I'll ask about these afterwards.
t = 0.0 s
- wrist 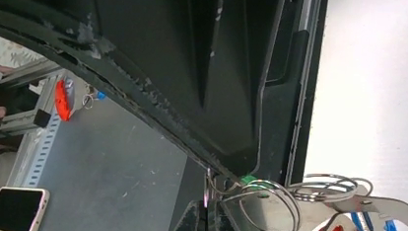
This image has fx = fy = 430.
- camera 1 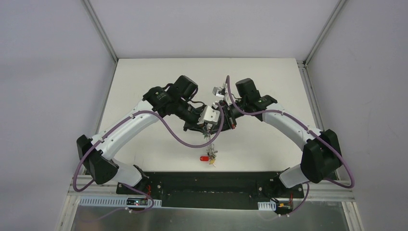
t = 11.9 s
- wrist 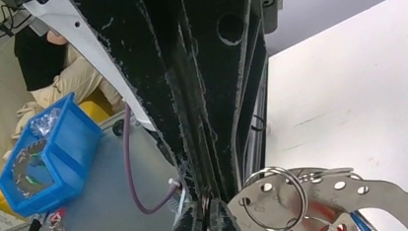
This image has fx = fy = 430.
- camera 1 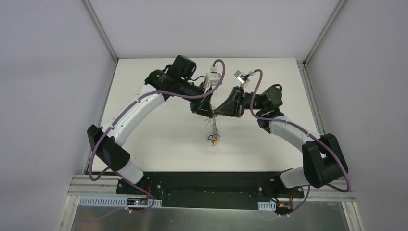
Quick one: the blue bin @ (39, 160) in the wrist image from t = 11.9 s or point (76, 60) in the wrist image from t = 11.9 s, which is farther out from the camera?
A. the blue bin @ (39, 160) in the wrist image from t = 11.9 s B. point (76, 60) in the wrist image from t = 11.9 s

B. point (76, 60) in the wrist image from t = 11.9 s

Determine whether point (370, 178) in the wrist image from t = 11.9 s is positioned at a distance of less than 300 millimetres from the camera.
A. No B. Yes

A. No

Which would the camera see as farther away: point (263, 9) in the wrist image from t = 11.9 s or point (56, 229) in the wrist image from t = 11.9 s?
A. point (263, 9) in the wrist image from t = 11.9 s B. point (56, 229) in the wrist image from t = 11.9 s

B. point (56, 229) in the wrist image from t = 11.9 s

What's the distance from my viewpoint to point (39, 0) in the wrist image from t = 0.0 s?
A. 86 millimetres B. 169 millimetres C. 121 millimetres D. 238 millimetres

A. 86 millimetres

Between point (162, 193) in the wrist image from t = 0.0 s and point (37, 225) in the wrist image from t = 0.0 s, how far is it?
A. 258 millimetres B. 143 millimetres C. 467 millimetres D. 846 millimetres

A. 258 millimetres

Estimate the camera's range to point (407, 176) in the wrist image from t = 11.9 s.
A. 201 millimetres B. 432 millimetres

B. 432 millimetres

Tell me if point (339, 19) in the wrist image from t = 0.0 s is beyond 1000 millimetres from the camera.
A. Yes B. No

B. No

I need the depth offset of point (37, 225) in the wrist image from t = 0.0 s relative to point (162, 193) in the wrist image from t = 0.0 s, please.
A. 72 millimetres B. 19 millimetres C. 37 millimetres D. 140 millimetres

D. 140 millimetres

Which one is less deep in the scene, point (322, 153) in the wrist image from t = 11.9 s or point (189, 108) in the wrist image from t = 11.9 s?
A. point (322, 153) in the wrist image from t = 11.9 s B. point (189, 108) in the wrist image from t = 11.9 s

B. point (189, 108) in the wrist image from t = 11.9 s

